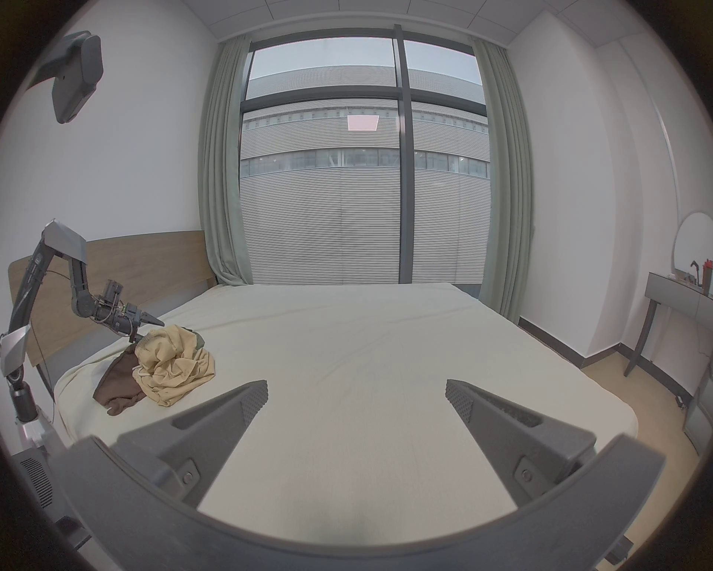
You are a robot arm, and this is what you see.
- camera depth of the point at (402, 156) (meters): 1.312
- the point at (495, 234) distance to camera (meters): 1.285
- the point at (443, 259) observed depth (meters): 1.476
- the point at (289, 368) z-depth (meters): 0.545
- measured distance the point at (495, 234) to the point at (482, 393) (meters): 1.673
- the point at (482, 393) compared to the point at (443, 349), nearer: point at (482, 393)
